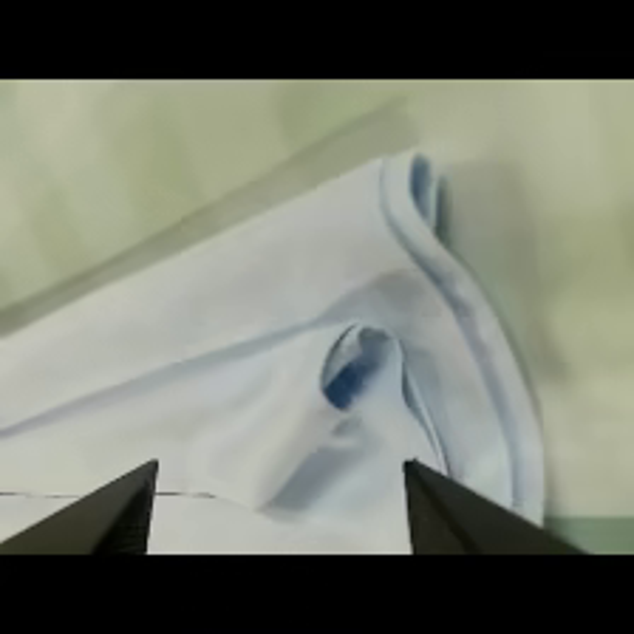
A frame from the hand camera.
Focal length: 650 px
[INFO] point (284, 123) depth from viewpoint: 20.2 centimetres.
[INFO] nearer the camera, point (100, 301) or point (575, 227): Point (575, 227).
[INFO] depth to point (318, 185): 20.5 centimetres.
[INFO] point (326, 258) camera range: 21.1 centimetres.
